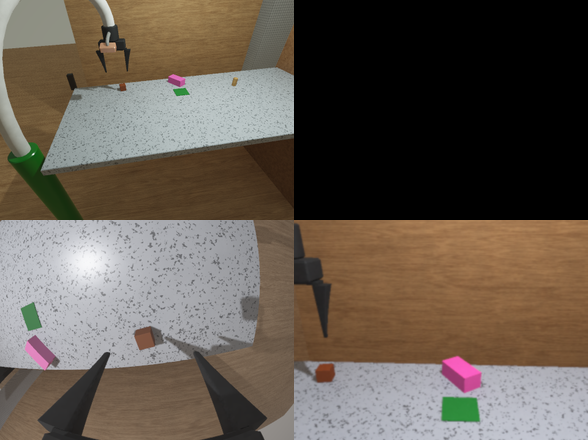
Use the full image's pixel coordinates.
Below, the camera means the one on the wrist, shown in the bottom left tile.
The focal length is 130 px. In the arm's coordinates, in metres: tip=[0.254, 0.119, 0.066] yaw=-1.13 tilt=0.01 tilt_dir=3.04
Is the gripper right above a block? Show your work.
Block: at (144, 338)
Where the gripper would land: (151, 319)
Error right in the picture ~ -0.013 m
Error up in the picture ~ -0.025 m
Picture right, in the arm's axes = (cos(yaw), sin(yaw)) = (cos(-1.13), sin(-1.13)) = (0.427, -0.904)
Picture up, in the arm's axes = (-sin(yaw), cos(yaw)) = (0.904, 0.427)
Move = error right * picture right + error up * picture up = -0.013 * (0.427, -0.904) + (-0.025) * (0.904, 0.427) = (-0.028, 0.001) m
Target = tip + move = (0.254, 0.119) + (-0.028, 0.001) = (0.226, 0.120) m
Length of the move = sqrt((-0.028)**2 + 0.001**2) = 0.028 m
Lined up (within 0.02 m)? 0.028 >= 0.02, so no
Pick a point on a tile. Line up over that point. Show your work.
Tile: at (30, 316)
Where the gripper would land: (151, 319)
Error right in the picture ~ -0.322 m
Error up in the picture ~ 0.017 m
Picture right, in the arm's axes = (cos(yaw), sin(yaw)) = (cos(-1.13), sin(-1.13)) = (0.427, -0.904)
Picture up, in the arm's axes = (-sin(yaw), cos(yaw)) = (0.904, 0.427)
Move = error right * picture right + error up * picture up = -0.322 * (0.427, -0.904) + 0.017 * (0.904, 0.427) = (-0.122, 0.298) m
Target = tip + move = (0.254, 0.119) + (-0.122, 0.298) = (0.132, 0.417) m
Length of the move = sqrt((-0.122)**2 + 0.298**2) = 0.322 m
Lined up before the move (within 0.02 m)? 0.322 >= 0.02, so no
